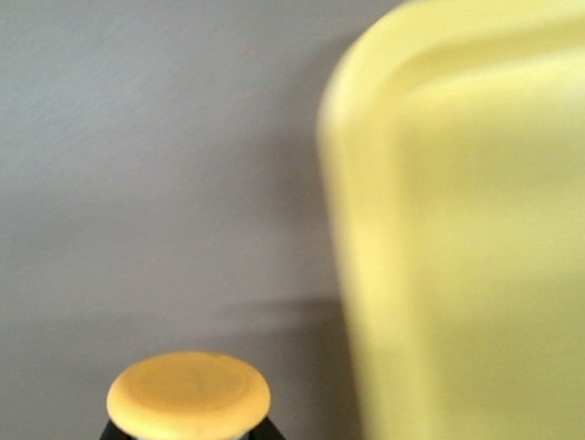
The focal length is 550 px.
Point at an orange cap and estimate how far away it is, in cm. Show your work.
Position in the image: (189, 400)
Endpoints: (106, 402), (270, 402)
Apparent span = 270 − 106 = 164 px
Actual span ≈ 3.9 cm
Depth = focal length × actual span / apparent span = 550 × 3.9 / 164 = 13.1 cm
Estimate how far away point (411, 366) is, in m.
0.202
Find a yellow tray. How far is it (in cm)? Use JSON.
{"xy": [517, 287], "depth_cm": 19.9}
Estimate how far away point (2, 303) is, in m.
0.230
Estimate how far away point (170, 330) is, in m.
0.223
